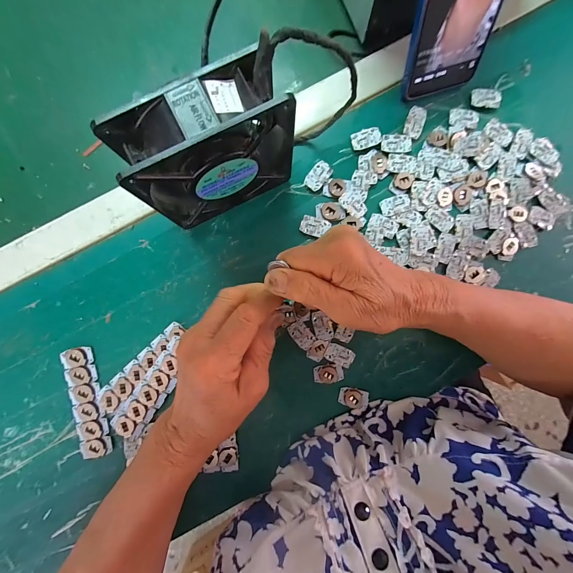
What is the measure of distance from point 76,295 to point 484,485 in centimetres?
37.5

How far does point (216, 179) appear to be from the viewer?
0.21 meters

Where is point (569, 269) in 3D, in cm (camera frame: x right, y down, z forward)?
(29.7, -1.7, 28.6)

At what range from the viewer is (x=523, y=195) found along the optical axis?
0.915ft

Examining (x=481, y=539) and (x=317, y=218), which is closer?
(x=481, y=539)

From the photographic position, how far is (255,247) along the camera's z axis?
0.28 meters

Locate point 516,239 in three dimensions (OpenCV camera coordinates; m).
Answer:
(0.235, -0.048, 0.277)

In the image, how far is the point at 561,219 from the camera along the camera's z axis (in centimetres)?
28.5

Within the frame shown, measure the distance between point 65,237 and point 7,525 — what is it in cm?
29.0

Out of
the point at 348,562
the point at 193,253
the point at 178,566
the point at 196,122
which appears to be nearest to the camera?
the point at 196,122

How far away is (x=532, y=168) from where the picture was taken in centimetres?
27.7

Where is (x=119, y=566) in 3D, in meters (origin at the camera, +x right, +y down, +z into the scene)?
(-0.129, 0.215, 0.209)

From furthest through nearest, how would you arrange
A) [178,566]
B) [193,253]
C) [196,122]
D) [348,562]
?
[178,566] > [193,253] > [348,562] > [196,122]

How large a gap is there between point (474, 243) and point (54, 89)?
462mm

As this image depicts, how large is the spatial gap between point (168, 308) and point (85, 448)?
0.16 meters

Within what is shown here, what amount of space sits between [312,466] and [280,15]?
0.48 metres

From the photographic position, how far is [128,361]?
0.27 m

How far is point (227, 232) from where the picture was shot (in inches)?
10.87

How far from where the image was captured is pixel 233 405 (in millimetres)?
196

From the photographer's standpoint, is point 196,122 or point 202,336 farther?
point 202,336

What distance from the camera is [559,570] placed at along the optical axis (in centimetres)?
14.3

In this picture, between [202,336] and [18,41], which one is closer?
[202,336]

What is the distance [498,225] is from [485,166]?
6.2 centimetres
